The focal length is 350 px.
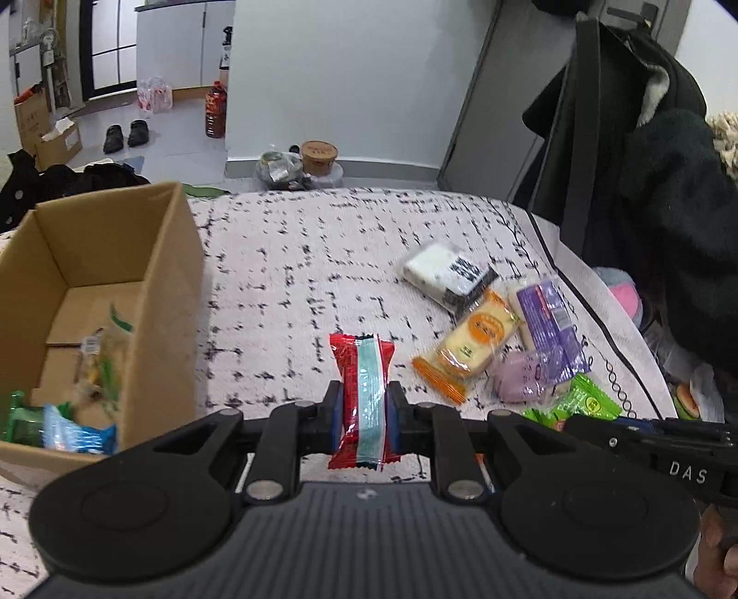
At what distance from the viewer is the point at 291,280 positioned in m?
0.296

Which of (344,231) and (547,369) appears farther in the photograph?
(344,231)

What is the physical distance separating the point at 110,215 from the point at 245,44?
105.8cm

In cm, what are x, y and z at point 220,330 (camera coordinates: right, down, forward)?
(-11.4, 1.7, 25.3)

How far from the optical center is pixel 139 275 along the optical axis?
0.258 m

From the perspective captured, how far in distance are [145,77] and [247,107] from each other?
1404mm

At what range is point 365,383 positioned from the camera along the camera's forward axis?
136 mm

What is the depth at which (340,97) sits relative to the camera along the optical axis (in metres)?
1.097

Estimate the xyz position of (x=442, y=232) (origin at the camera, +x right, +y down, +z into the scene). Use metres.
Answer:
(0.086, -0.085, 0.373)

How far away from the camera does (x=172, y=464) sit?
6.1 cm

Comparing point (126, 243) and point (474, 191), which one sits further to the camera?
point (474, 191)

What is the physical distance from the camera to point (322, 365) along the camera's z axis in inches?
9.78

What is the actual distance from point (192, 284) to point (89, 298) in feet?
0.430

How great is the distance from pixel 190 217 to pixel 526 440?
25.3cm

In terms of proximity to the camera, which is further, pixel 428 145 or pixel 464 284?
pixel 428 145

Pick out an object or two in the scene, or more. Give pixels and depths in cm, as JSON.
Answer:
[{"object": "red snack packet", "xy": [362, 396], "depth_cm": 13.3}, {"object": "open cardboard box", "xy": [152, 295], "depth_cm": 15.4}, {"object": "tablecloth", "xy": [295, 276], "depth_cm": 30.0}, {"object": "black-and-white packet", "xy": [445, 272], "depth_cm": 28.3}]

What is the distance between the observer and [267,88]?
100.4 cm

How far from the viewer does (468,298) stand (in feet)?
0.898
